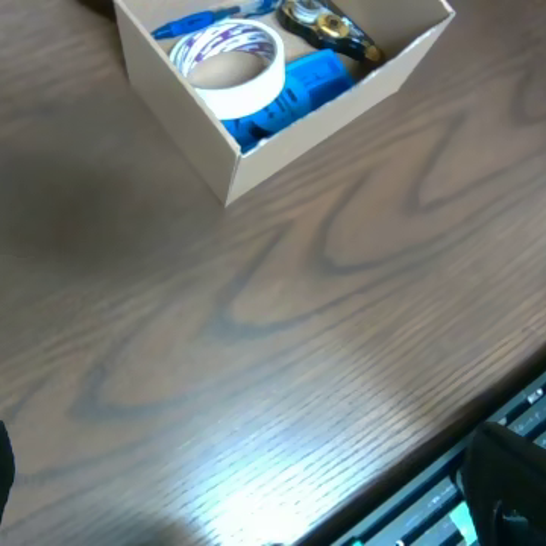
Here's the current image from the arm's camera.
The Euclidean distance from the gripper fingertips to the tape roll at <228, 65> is 0.383 meters.
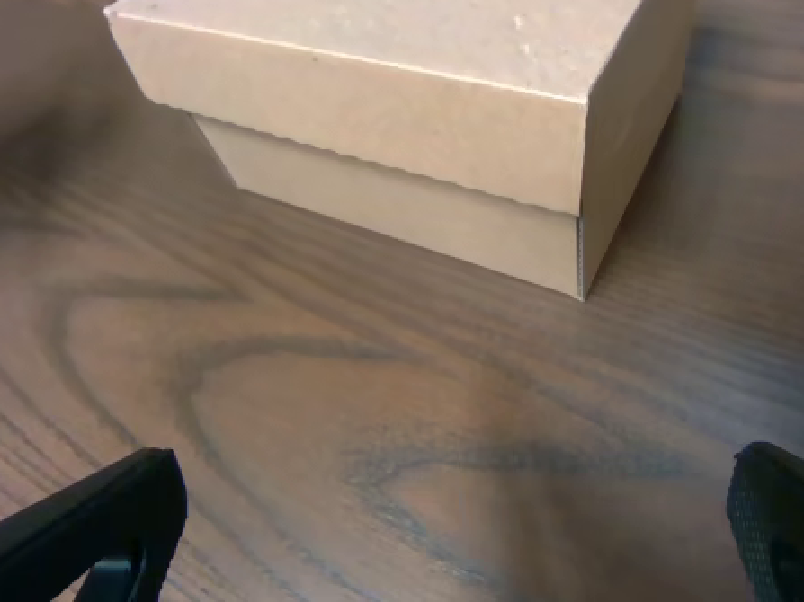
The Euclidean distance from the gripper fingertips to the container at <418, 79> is 0.117 meters.
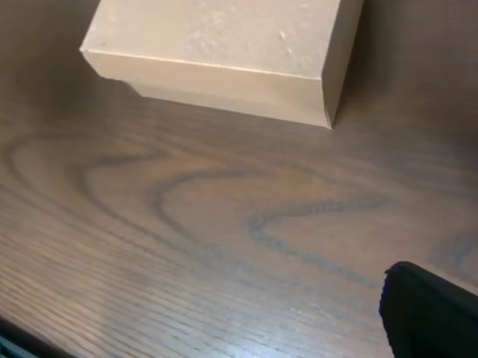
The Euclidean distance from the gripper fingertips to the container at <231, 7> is 0.245 meters.
